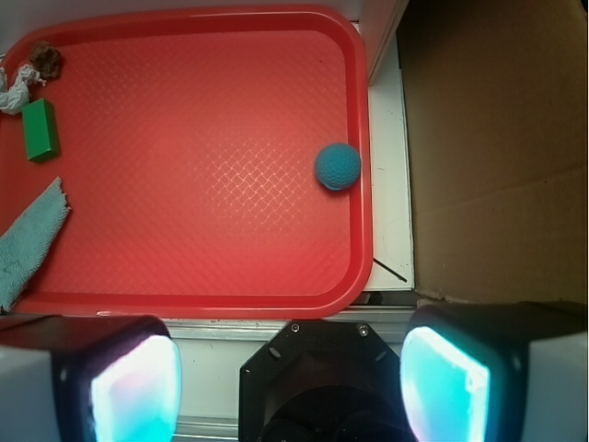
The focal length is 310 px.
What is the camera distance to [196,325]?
321 mm

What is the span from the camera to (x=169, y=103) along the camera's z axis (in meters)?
0.325

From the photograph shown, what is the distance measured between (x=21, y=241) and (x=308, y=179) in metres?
0.320

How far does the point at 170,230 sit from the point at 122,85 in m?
0.175

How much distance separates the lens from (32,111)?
0.319 m

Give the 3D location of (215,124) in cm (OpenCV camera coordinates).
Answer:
(-6.8, -10.8, 32.3)

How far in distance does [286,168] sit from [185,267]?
5.77 inches

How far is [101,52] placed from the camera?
1.089 feet

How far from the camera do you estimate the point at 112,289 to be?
31.1cm

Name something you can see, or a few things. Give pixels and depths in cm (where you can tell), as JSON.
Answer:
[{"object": "green block", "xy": [40, 130]}, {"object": "pale blue cloth", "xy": [28, 243], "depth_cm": 31.1}, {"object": "red tray", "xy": [230, 305]}, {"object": "white tissue wad", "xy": [14, 92]}, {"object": "blue knitted ball", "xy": [338, 167]}]

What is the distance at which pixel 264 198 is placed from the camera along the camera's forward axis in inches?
12.52

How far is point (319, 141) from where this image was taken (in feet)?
1.060

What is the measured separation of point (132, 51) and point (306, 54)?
19.8cm

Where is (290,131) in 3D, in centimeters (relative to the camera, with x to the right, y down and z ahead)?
(1.1, -10.0, 32.3)

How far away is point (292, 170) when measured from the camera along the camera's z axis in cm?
32.1
